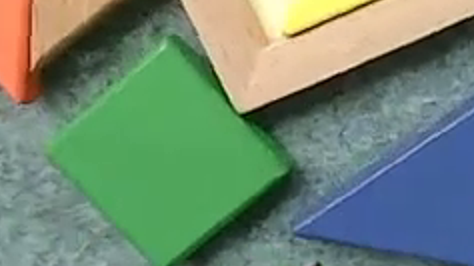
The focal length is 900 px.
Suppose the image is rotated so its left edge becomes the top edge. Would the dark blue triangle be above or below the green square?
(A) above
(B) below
(B) below

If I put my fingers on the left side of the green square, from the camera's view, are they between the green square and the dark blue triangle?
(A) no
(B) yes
(A) no

